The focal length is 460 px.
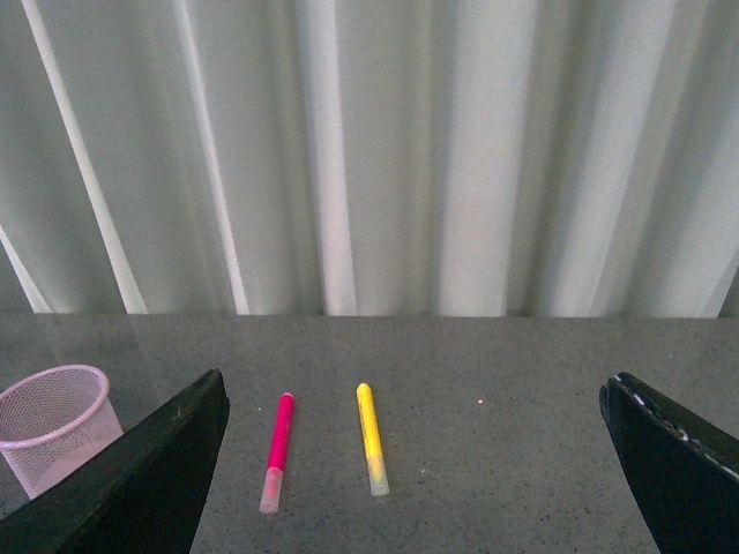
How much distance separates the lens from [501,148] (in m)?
0.513

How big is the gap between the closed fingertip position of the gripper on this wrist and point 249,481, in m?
0.368

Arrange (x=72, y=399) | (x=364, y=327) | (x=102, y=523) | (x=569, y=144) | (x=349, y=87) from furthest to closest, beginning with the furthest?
(x=364, y=327), (x=569, y=144), (x=349, y=87), (x=72, y=399), (x=102, y=523)

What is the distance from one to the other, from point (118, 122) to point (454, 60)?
15.42 inches

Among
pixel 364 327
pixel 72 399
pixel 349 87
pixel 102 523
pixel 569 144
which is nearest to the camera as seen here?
pixel 102 523

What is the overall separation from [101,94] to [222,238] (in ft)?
0.684

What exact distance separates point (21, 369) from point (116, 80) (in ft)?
1.205

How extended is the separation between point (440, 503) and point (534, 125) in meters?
0.419

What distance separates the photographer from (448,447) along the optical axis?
441 millimetres

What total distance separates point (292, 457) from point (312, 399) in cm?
7.8

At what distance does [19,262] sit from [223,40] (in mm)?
412

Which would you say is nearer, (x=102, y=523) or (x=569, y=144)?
(x=102, y=523)

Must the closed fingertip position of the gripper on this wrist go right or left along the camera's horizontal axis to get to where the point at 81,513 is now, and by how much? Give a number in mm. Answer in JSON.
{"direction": "left", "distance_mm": 46}

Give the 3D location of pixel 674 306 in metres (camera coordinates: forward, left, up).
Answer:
(0.635, -0.424, -0.033)

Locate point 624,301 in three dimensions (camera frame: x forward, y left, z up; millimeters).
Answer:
(681, -378, -29)

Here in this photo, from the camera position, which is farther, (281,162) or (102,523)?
(281,162)

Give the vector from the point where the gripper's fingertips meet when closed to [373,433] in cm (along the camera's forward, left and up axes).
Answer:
(34.4, 0.5, -12.4)

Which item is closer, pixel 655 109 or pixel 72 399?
pixel 72 399

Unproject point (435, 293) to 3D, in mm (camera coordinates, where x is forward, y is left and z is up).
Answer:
(661, -94, -16)

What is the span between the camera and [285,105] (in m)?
0.551

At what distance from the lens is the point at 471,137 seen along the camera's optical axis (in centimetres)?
51.9

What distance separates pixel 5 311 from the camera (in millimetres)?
698

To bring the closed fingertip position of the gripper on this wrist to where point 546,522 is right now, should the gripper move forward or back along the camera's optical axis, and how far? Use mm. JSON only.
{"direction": "forward", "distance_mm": 272}

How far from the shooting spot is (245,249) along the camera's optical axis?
606 millimetres

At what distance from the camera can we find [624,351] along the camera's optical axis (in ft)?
1.848

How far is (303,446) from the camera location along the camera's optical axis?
17.55 inches

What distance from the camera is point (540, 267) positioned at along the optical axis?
0.648 metres
